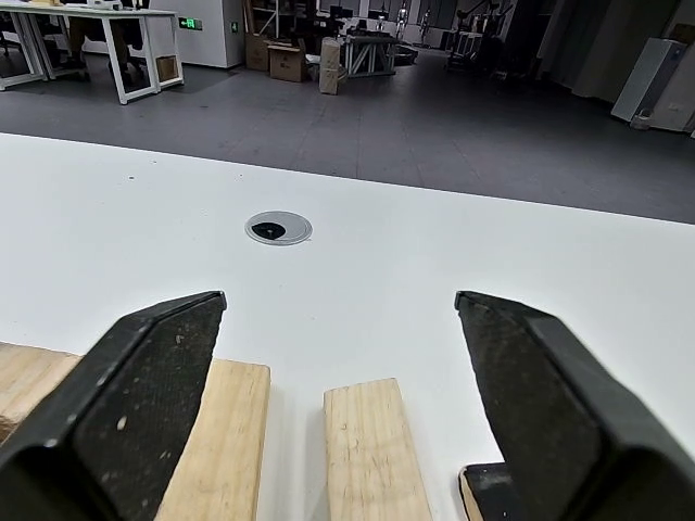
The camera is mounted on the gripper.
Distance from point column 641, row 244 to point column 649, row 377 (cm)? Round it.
21

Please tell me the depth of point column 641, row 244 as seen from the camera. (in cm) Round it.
35

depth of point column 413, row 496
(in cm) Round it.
12

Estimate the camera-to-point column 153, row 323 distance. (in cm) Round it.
7

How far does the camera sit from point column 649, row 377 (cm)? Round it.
21

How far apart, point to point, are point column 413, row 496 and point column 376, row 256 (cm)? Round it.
19

